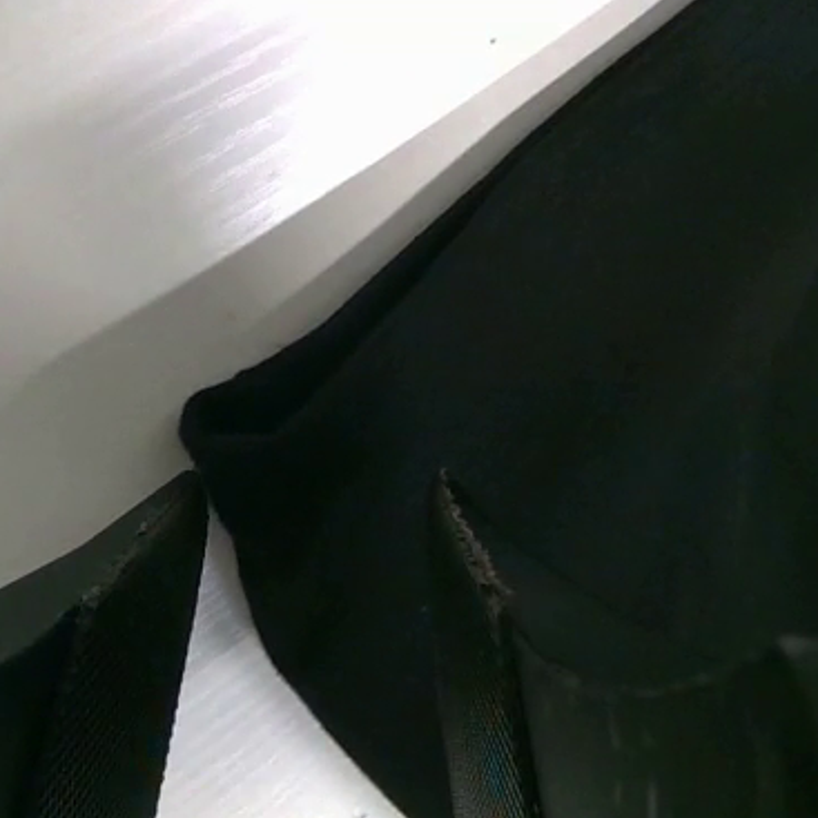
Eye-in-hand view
- What is the remaining forward travel for the fingers to reach the clothing at x=745, y=290? Report lengths in meters. Roughly is fine.
- 0.07 meters
- Is the gripper more to the left than the clothing at x=745, y=290 is? (Y/N)
- Y
